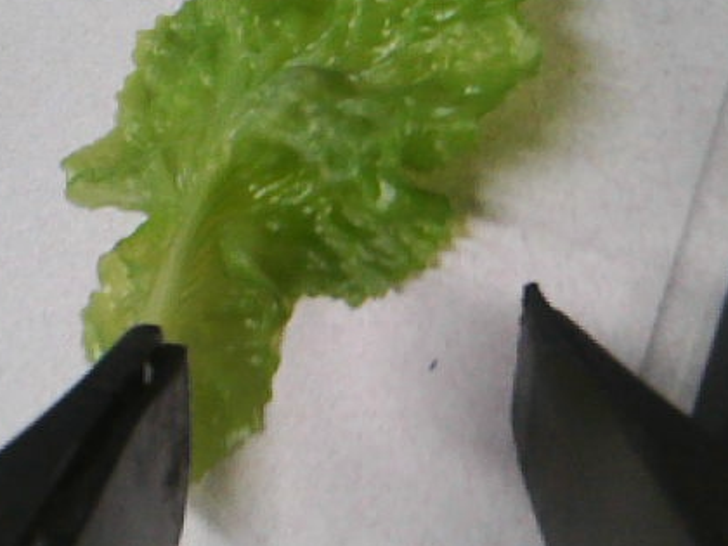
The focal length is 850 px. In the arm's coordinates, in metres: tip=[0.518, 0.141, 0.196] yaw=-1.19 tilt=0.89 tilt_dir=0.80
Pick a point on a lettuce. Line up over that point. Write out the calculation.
Lettuce: at (337, 65)
Where the gripper would land: (505, 430)
Error right in the image ≈ -0.024 m
Error up in the image ≈ 0.078 m
Image right, in the arm's axes = (cos(yaw), sin(yaw)) = (cos(-1.19), sin(-1.19)) = (0.372, -0.928)
Image up, in the arm's axes = (-sin(yaw), cos(yaw)) = (0.928, 0.372)
Move = error right · image right + error up · image up = -0.024 · (0.372, -0.928) + 0.078 · (0.928, 0.372) = (0.063, 0.051) m
Goal = tip + move = (0.518, 0.141) + (0.063, 0.051) = (0.581, 0.192) m
Length of the move = √(0.063² + 0.051²) = 0.081 m
Lined up before the move (within 0.02 m)? 0.081 ≥ 0.02, so no
